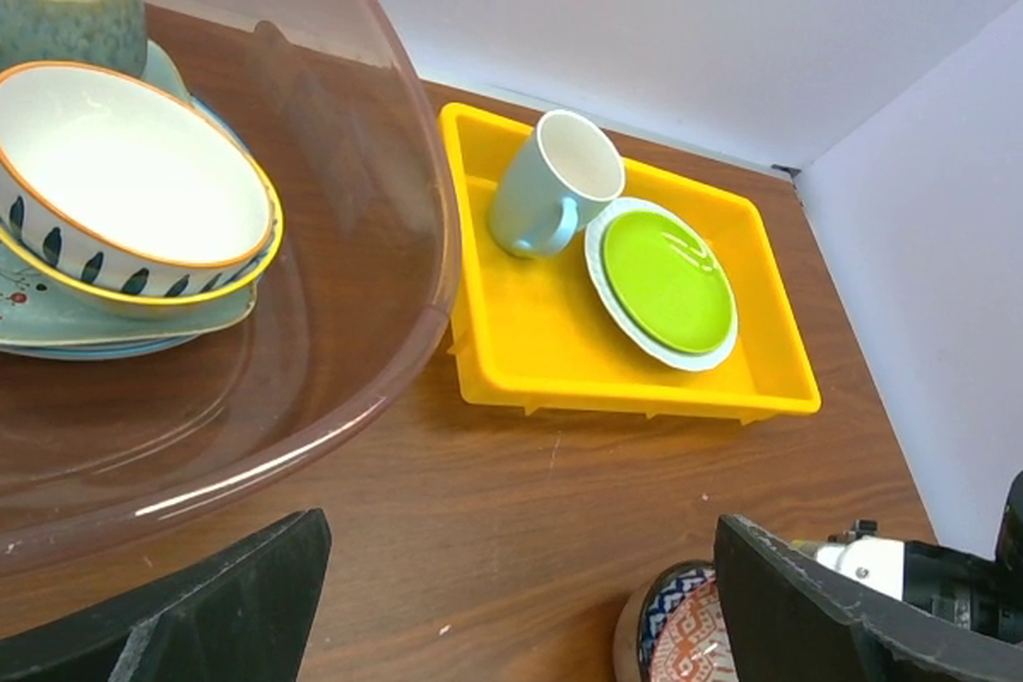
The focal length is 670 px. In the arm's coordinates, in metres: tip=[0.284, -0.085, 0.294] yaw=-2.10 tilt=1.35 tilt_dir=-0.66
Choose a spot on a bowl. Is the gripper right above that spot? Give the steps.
Bowl: pixel (124, 187)
Where the gripper would land: (270, 662)
Gap right in the image ≈ -0.117 m
Gap up in the image ≈ 0.169 m
Image right, in the arm's axes = (cos(yaw), sin(yaw)) = (cos(-2.10), sin(-2.10)) = (-0.505, -0.863)
Image up, in the arm's axes = (-sin(yaw), cos(yaw)) = (0.863, -0.505)
Move = gap right · image right + gap up · image up = -0.117 · (-0.505, -0.863) + 0.169 · (0.863, -0.505) = (0.205, 0.016) m
Target = tip + move = (0.284, -0.085) + (0.205, 0.016) = (0.489, -0.069) m
Distance to move = √(0.205² + 0.016²) = 0.206 m
Lined up (within 0.02 m)? 0.206 ≥ 0.02, so no
